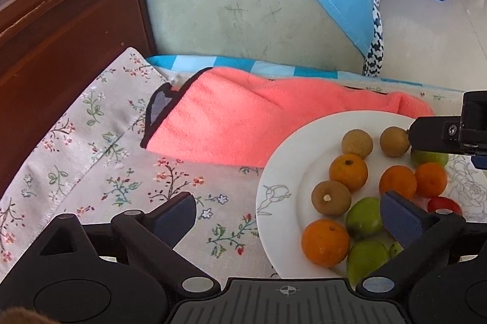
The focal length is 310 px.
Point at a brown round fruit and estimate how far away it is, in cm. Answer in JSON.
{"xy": [331, 197], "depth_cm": 21.5}
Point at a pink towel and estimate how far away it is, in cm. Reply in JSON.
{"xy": [227, 116], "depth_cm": 28.7}
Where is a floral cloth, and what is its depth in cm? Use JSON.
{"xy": [90, 167], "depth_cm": 26.8}
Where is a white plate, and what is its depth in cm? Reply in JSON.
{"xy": [299, 164], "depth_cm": 25.9}
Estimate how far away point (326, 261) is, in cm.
18.8
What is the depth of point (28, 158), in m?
0.224
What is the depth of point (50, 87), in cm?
25.3
